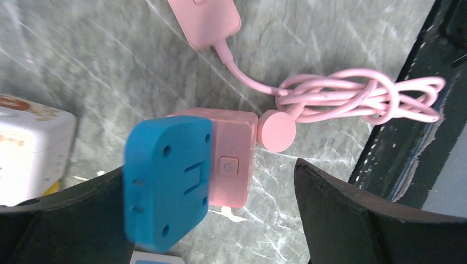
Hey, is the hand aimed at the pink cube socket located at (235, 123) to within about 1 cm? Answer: No
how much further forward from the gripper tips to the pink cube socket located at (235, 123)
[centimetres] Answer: About 1.3 cm
